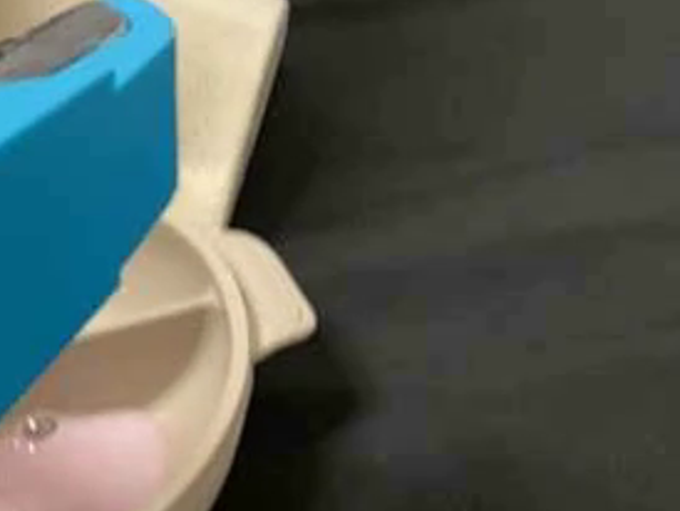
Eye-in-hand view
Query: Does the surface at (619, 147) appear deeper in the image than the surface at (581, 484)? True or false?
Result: true
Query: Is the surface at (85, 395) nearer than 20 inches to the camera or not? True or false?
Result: true
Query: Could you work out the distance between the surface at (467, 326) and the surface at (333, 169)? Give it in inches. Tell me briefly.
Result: About 3.9 inches, straight-line.
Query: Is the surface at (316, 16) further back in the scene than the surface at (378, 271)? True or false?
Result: true
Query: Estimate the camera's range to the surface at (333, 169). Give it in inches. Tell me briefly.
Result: 16.1 inches from the camera.
